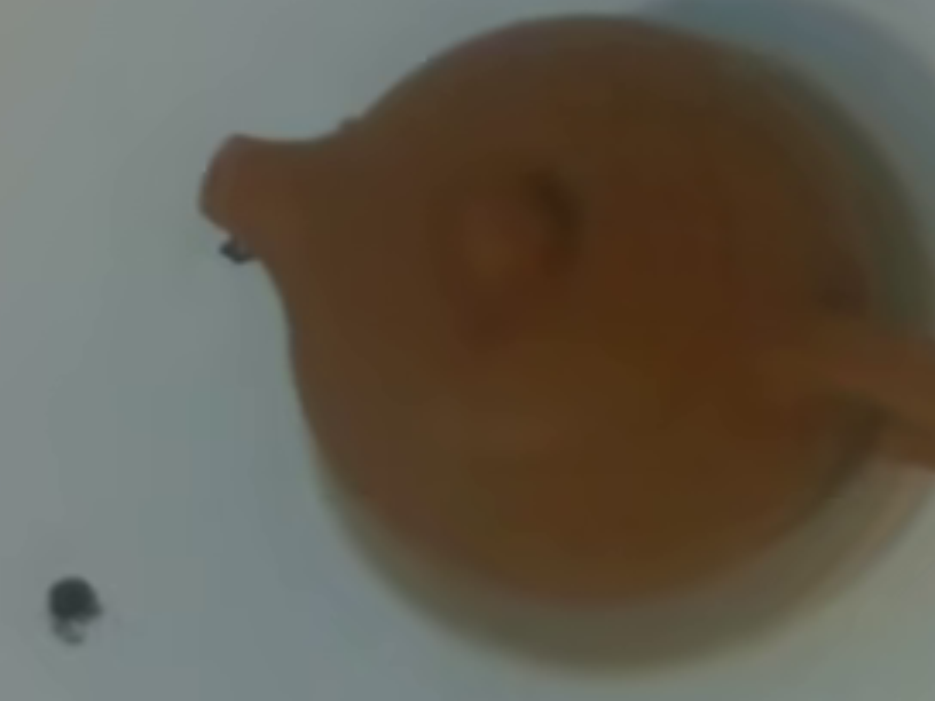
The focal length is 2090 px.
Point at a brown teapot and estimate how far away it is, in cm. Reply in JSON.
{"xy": [592, 359], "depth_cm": 27.6}
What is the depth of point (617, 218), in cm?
27.6
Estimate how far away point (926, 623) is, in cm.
32.7
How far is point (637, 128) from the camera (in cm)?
28.3
